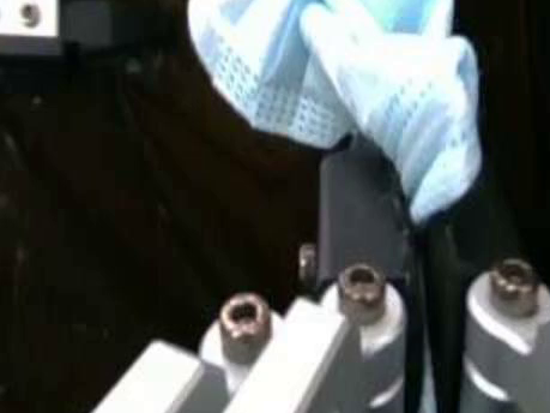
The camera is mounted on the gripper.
1. distance from camera to the spot at (397, 274)?
A. 0.097 meters
B. 0.056 meters
A. 0.097 meters
2. distance from camera to the spot at (350, 250)?
A. 0.055 meters
B. 0.101 meters
C. 0.183 meters
B. 0.101 meters
3. distance from camera to the spot at (499, 228)?
A. 0.099 meters
B. 0.168 meters
A. 0.099 meters
4. distance from camera to the spot at (369, 288)?
A. 0.047 meters
B. 0.090 meters
C. 0.174 meters
B. 0.090 meters
5. distance from camera to the spot at (364, 223)?
A. 0.048 meters
B. 0.105 meters
B. 0.105 meters
6. distance from camera to the spot at (324, 60)?
A. 0.196 meters
B. 0.038 meters
C. 0.065 meters
D. 0.113 meters
D. 0.113 meters
7. depth from camera for the spot at (449, 202)
A. 0.204 meters
B. 0.104 meters
B. 0.104 meters
